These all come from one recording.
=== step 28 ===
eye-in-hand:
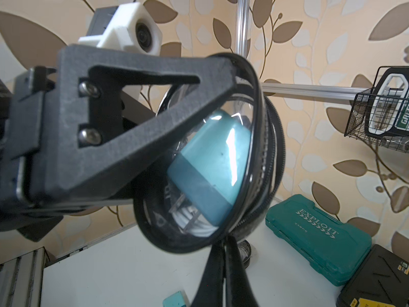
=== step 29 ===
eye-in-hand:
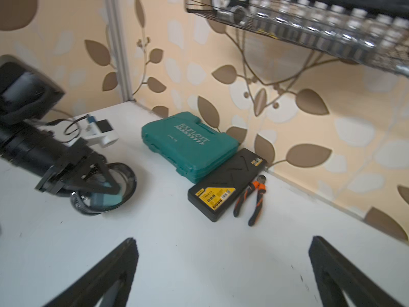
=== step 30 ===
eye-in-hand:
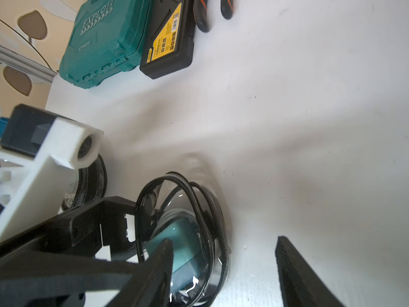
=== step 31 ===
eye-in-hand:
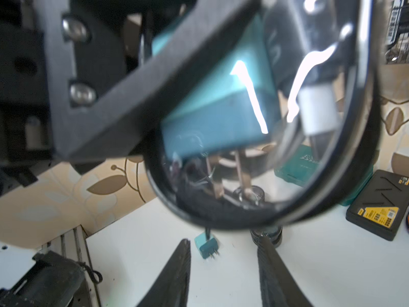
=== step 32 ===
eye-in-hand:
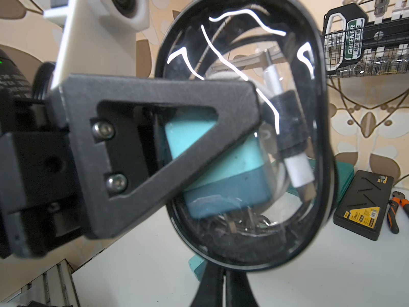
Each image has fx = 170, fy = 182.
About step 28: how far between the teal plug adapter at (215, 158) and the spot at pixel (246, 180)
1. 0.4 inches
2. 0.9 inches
2
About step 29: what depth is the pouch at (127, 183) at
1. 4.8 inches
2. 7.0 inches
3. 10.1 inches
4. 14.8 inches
4
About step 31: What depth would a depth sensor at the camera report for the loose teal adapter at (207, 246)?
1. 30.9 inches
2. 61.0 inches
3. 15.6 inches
3
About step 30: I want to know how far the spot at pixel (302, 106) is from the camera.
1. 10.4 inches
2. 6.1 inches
2
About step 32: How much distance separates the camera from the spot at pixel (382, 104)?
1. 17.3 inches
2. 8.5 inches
1
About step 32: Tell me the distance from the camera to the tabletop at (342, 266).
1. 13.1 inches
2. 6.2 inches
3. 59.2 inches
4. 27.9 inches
1
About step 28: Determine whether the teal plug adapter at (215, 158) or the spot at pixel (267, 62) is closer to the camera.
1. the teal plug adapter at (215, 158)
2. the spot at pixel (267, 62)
1
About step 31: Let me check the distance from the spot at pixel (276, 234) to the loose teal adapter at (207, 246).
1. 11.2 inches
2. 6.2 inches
2
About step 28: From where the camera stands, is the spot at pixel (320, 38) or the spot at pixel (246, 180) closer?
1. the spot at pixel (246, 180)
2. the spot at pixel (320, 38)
1
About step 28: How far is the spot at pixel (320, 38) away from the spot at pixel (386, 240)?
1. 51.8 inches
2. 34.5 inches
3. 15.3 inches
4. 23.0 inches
4
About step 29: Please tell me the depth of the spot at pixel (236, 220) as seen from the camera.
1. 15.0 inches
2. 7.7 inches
1
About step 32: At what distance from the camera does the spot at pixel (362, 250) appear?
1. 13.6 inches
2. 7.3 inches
1
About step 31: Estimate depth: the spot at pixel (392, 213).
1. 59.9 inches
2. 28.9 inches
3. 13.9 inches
3
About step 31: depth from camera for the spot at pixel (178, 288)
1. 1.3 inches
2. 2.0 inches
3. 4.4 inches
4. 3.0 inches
4
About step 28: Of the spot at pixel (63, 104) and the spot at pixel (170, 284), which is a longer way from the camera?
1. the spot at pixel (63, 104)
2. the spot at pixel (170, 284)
2
